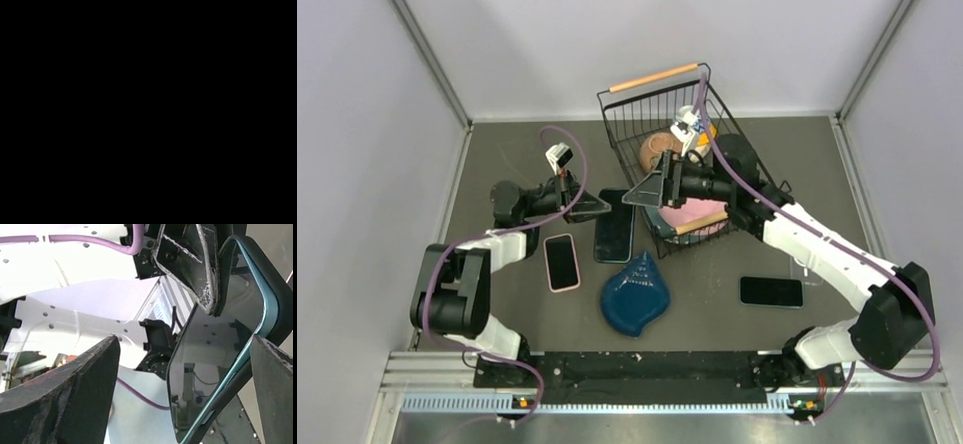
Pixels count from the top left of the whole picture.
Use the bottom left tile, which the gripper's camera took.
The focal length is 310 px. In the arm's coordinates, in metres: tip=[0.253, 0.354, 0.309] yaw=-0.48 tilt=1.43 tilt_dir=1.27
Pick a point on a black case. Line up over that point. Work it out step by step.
Black case: at (285, 303)
Spot straight below the gripper: (230, 354)
Offset right in the picture ~ 0.042 m
Offset up in the picture ~ 0.013 m
Picture right, in the arm's axes = (cos(yaw), sin(yaw)) = (cos(-0.48), sin(-0.48)) = (0.887, -0.462)
Picture up, in the arm's axes = (-sin(yaw), cos(yaw)) = (0.462, 0.887)
Move = offset right * picture right + offset up * picture up = 0.042 * (0.887, -0.462) + 0.013 * (0.462, 0.887) = (0.043, -0.008) m
Goal = tip + move = (0.253, 0.354) + (0.043, -0.008) = (0.296, 0.346) m
Length of the move = sqrt(0.043**2 + (-0.008)**2) = 0.044 m
Lined up before the move (within 0.02 m)? 0.044 >= 0.02, so no
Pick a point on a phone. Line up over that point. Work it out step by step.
Phone: at (186, 345)
Spot straight below the gripper: (230, 354)
Offset right in the picture ~ -0.066 m
Offset up in the picture ~ 0.027 m
Picture right, in the arm's axes = (cos(yaw), sin(yaw)) = (cos(-0.48), sin(-0.48)) = (0.887, -0.462)
Picture up, in the arm's axes = (-sin(yaw), cos(yaw)) = (0.462, 0.887)
Move = offset right * picture right + offset up * picture up = -0.066 * (0.887, -0.462) + 0.027 * (0.462, 0.887) = (-0.046, 0.054) m
Goal = tip + move = (0.253, 0.354) + (-0.046, 0.054) = (0.207, 0.408) m
Length of the move = sqrt((-0.046)**2 + 0.054**2) = 0.071 m
Lined up before the move (within 0.02 m)? 0.071 >= 0.02, so no
